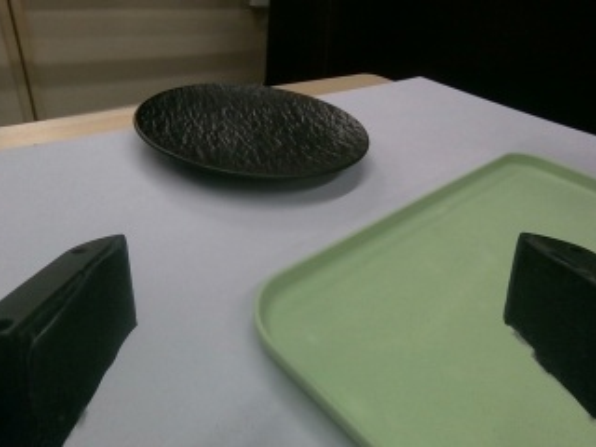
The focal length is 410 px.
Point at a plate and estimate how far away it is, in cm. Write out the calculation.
Position in the image: (248, 131)
Opposite edges: (134, 124), (368, 138)
Span in the image = √((368 − 134)² + (138 − 124)²) = 234 px
Physical span ≈ 20.3 cm
Depth = focal length × physical span ÷ span in the image = 410 × 20.3 ÷ 234 = 35.6 cm
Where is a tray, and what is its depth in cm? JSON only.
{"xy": [384, 332], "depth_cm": 20.8}
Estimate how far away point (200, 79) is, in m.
1.738
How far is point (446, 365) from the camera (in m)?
0.196
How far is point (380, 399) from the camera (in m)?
0.176
